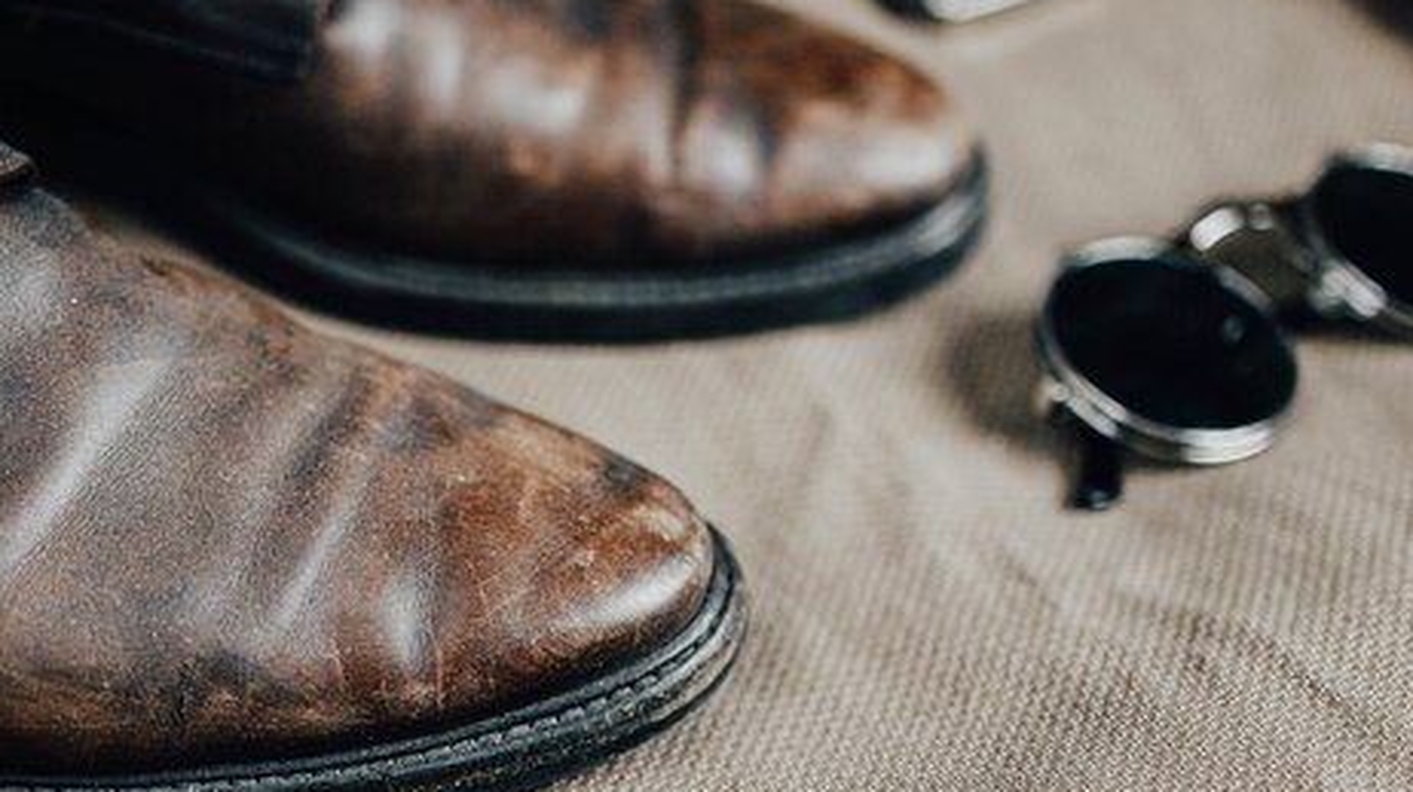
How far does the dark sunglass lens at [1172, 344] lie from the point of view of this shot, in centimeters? 42.7
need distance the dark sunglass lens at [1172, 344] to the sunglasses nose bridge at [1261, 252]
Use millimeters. 45
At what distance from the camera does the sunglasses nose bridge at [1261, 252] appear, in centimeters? 45.9
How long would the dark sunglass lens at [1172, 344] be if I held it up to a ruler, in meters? 0.045
